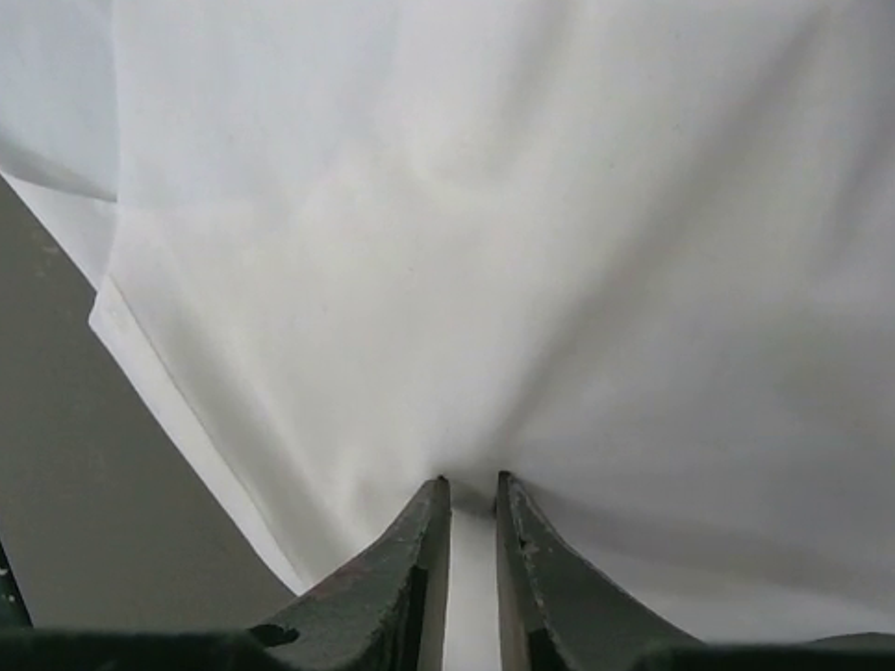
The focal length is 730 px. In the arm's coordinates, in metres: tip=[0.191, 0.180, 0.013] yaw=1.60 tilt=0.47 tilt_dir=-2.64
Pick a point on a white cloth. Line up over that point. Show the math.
White cloth: at (579, 219)
Going straight down, the gripper lands at: (476, 487)
Offset right in the image ≈ 0.017 m
Offset up in the image ≈ 0.058 m
Image right, in the arm's axes = (cos(yaw), sin(yaw)) = (cos(1.60), sin(1.60)) = (-0.029, 1.000)
Image up, in the arm's axes = (-sin(yaw), cos(yaw)) = (-1.000, -0.029)
Move = offset right * image right + offset up * image up = 0.017 * (-0.029, 1.000) + 0.058 * (-1.000, -0.029) = (-0.058, 0.015) m
Goal = tip + move = (0.191, 0.180) + (-0.058, 0.015) = (0.133, 0.195) m
Length of the move = sqrt((-0.058)^2 + 0.015^2) = 0.060 m
Lined up before moving (within 0.02 m)? 0.060 >= 0.02, so no
